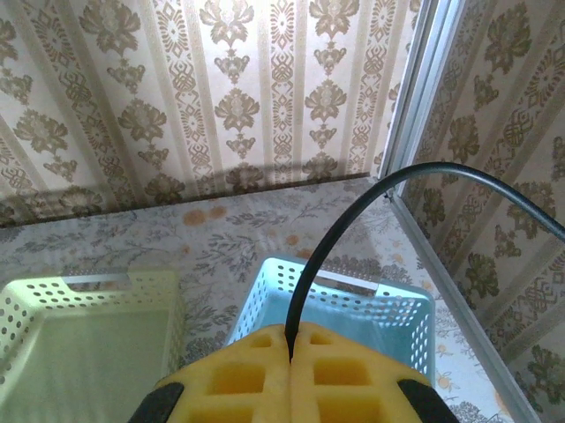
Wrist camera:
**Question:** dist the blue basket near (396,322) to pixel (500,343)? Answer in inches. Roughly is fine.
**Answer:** About 6 inches.

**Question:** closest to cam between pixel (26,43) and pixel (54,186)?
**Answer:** Pixel (26,43).

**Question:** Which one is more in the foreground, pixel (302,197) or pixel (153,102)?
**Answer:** Pixel (153,102).

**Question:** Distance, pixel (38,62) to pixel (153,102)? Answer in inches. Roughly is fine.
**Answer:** About 6 inches.

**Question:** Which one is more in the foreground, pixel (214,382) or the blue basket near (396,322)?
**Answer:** Pixel (214,382).

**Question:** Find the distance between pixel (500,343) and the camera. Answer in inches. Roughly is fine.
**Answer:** About 18 inches.

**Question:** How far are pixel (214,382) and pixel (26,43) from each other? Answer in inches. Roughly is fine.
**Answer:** About 20 inches.

